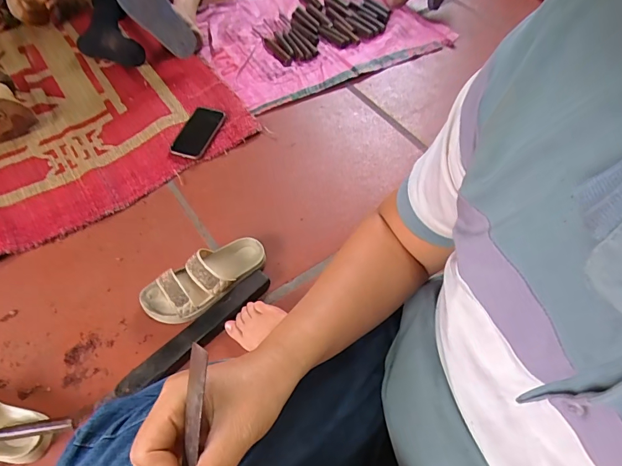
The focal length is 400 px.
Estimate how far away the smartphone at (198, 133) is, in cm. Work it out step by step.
Edge pixels: (213, 109), (182, 157)
Physical size across the line of sight: about 12.9 cm
Size in the image = sqrt((213 - 182)^2 + (157 - 109)^2) = 57 px
Depth = focal length * physical size / size in the image = 400 * 12.9 / 57 = 90.5 cm
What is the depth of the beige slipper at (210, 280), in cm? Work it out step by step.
Edge pixels: (149, 317), (255, 238)
Physical size across the line of sight: about 22.7 cm
Size in the image = sqrt((255 - 149)^2 + (317 - 238)^2) = 132 px
Depth = focal length * physical size / size in the image = 400 * 22.7 / 132 = 68.8 cm
